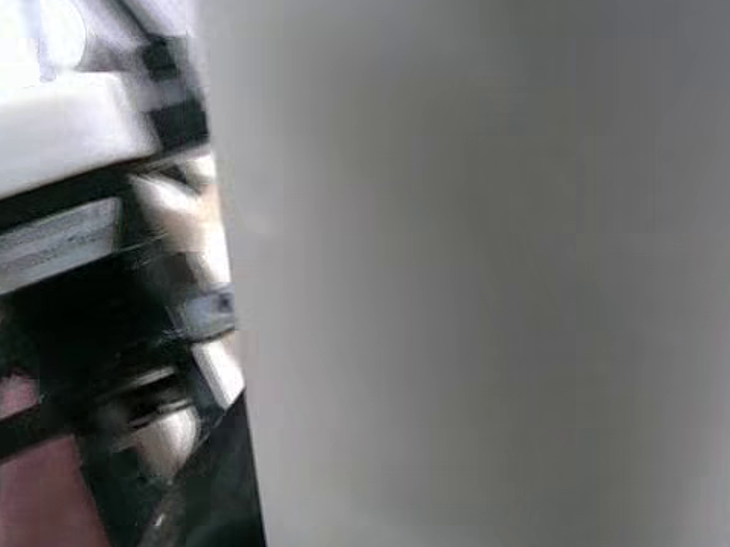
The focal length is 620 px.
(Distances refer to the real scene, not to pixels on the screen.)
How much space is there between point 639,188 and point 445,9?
1.7 cm

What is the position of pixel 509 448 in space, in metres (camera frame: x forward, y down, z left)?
(0.049, 0.014, -0.012)

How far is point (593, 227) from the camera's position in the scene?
4.2 cm

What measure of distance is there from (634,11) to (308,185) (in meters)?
0.024

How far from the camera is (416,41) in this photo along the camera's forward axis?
4.0 centimetres

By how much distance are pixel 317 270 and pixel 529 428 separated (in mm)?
21

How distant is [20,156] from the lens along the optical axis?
97mm

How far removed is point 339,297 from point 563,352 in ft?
0.058

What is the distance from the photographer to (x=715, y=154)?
0.040m

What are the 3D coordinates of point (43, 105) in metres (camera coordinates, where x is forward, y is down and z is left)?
(0.097, -0.026, 0.049)

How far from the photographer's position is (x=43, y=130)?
0.320 ft

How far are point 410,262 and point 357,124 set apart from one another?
0.034 ft

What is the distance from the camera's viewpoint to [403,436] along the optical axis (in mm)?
51

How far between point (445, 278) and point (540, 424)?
1.5 cm

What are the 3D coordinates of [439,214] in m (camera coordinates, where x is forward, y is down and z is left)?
(0.043, -0.004, -0.005)

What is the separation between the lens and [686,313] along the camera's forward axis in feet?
0.146

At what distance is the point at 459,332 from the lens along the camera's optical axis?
4.6cm

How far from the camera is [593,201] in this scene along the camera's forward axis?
0.041m
